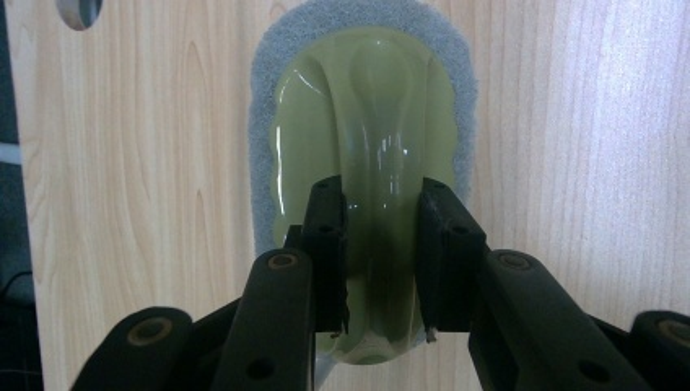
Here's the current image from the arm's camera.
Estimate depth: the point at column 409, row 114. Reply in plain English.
From the lens, the point at column 409, row 114 is about 3.8 inches away.
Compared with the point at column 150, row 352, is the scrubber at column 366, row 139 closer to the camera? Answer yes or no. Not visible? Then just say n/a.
No
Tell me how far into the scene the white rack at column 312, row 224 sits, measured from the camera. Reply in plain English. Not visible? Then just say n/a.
n/a
